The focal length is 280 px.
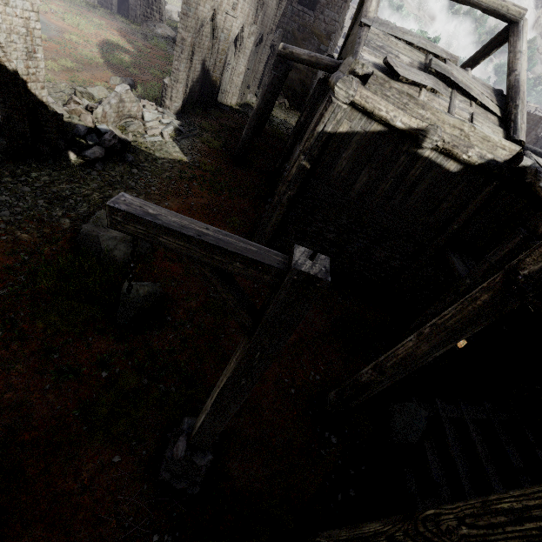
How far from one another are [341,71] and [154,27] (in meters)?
30.3

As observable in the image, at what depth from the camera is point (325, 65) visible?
10.4 m

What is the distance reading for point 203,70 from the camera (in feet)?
49.3

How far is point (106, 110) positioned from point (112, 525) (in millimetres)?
12116

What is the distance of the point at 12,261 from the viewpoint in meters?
6.00

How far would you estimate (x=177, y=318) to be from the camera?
6585mm

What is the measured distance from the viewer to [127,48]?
20527 millimetres

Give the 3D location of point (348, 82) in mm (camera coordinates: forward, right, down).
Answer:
(6813, 1903, -4646)

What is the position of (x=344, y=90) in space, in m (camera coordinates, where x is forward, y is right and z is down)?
(6.91, 1.84, -4.50)

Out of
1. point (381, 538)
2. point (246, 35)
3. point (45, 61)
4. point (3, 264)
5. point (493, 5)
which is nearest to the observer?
point (381, 538)

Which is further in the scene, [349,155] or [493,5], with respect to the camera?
[493,5]

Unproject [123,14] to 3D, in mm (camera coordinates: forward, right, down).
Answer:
(28900, -15514, -26943)

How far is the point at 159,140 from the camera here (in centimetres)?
1156

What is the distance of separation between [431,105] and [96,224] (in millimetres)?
9050

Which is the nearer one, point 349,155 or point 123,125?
point 349,155

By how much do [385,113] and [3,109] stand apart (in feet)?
32.4

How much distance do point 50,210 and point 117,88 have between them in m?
6.21

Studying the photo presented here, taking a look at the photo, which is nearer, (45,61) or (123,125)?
(123,125)

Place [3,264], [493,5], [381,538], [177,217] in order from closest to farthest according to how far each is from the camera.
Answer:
[177,217]
[381,538]
[3,264]
[493,5]

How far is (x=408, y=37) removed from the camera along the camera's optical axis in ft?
24.8

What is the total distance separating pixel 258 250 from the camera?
198 cm

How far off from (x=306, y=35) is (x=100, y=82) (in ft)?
57.3

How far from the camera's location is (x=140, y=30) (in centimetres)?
2550
